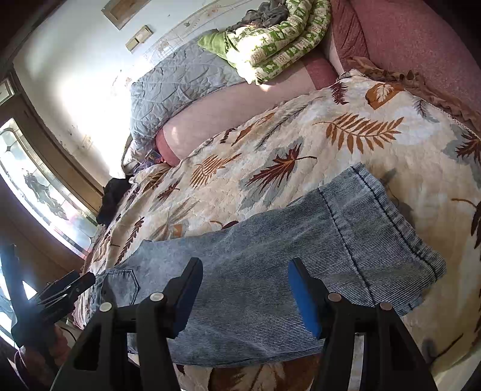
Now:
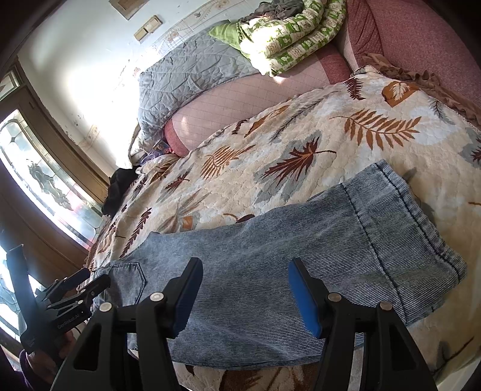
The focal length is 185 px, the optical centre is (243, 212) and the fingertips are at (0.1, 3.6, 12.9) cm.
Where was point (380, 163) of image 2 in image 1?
[356, 166]
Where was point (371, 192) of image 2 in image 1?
[348, 195]
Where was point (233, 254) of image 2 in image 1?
[217, 258]
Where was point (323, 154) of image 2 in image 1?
[304, 160]
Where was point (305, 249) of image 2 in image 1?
[282, 252]
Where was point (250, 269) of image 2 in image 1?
[232, 272]
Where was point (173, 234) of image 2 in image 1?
[164, 241]
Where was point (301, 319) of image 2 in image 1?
[279, 318]
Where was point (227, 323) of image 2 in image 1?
[211, 323]
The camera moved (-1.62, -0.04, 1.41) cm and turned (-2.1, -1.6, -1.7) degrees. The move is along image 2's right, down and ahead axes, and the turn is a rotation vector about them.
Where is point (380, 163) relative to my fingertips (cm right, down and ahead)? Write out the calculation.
Match in image 1: (356, 166)
Lens distortion: too large to triangulate
Estimated depth ≈ 16.2 cm
Right of the camera ≈ 15.5 cm
Down from the camera ≈ -5.5 cm
Offset = (right, down, depth) - fingertips = (15.5, -5.5, 16.2) - (0.1, 3.6, 12.9) = (15.4, -9.1, 3.3) cm
If I closed now, would that point be between the fingertips? no
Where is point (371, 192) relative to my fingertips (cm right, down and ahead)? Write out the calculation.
Match in image 1: (348, 195)
Lens distortion: too large to triangulate
Estimated depth ≈ 16.1 cm
Right of the camera ≈ 13.6 cm
Down from the camera ≈ -2.0 cm
Offset = (right, down, depth) - fingertips = (13.6, -2.0, 16.1) - (0.1, 3.6, 12.9) = (13.5, -5.6, 3.2) cm
If I closed now, would that point be between the fingertips? no
